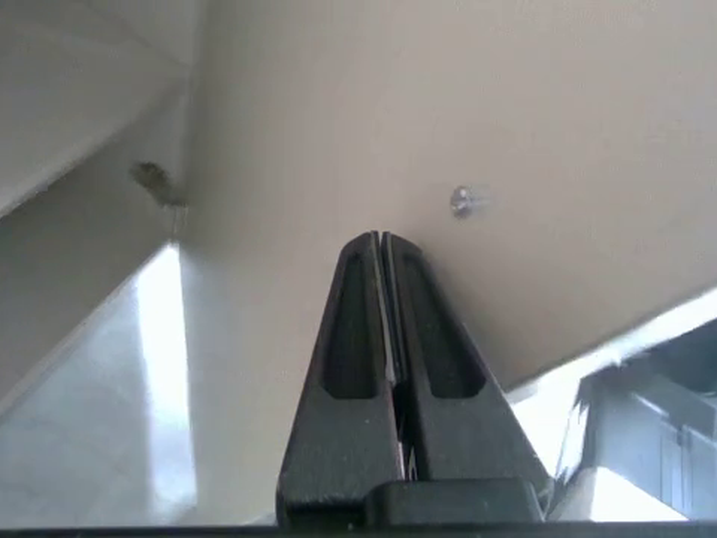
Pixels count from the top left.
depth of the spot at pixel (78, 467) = 581 mm.
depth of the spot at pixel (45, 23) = 391 mm.
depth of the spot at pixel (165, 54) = 431 mm.
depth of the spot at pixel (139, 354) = 677 mm.
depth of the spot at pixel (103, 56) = 402 mm.
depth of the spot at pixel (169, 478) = 627 mm.
